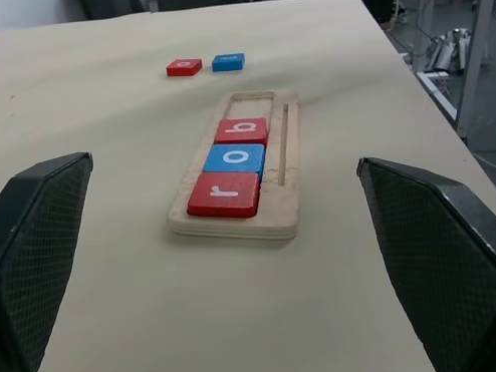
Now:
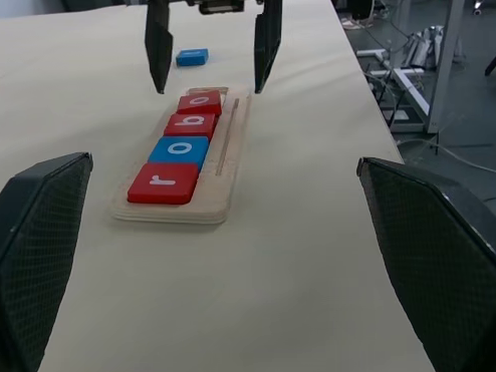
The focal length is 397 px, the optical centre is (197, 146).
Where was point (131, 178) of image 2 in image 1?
[188, 189]
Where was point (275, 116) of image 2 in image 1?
[328, 122]
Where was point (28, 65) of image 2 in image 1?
[59, 73]
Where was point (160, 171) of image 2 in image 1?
[218, 182]
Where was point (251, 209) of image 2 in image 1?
[322, 221]
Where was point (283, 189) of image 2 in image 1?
[353, 199]
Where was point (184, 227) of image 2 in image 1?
[252, 241]
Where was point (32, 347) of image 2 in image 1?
on the gripper
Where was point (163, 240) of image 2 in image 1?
[231, 255]
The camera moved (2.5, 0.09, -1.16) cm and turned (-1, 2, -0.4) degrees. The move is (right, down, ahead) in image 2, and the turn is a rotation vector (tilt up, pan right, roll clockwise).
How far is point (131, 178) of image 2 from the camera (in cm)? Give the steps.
In image 1: (188, 189)
Lens distortion: small
With the camera's turn undone = (188, 189) rotated by (1, -2, 0.4) degrees = (174, 182)
Disparity in x = 174 - 131 = 43 px
Pixels from centre = 174 - 197 = -23 px
Depth = (focal length * move right - pixels from centre * move ahead) / disparity = (397 * 2.5 - (-23) * (-1.16)) / 43 = (992.5 - 26.68) / 43 = 965.82 / 43 = 22.5 cm
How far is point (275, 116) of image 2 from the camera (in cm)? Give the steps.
In image 1: (328, 122)
Lens distortion: small
With the camera's turn undone = (328, 122) rotated by (1, -2, 0.4) degrees = (313, 116)
Disparity in x = 313 - 275 = 38 px
Pixels from centre = 313 - 197 = 116 px
Depth = (focal length * move right - pixels from centre * move ahead) / disparity = (397 * 2.5 - 116 * (-1.16)) / 38 = (992.5 - (-134.56)) / 38 = 1127.06 / 38 = 29.7 cm
